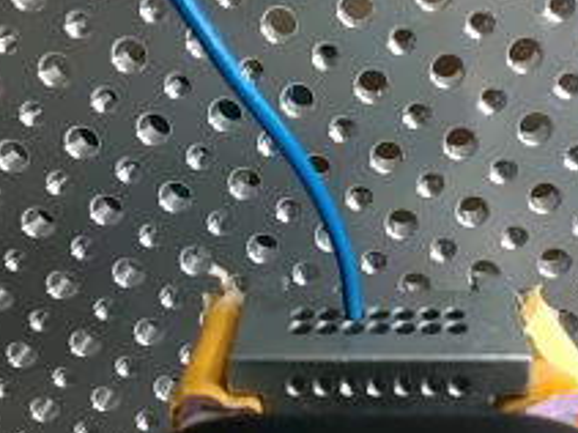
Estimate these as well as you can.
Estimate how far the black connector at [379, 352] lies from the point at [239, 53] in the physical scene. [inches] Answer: ~4.9 inches
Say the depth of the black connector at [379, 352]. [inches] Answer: 4.4 inches.
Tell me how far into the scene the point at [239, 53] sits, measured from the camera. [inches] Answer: It's roughly 8.5 inches from the lens.
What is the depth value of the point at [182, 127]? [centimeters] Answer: I'd estimate 22.5 centimeters.
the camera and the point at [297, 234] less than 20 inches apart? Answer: Yep
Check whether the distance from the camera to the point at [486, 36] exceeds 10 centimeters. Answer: Yep
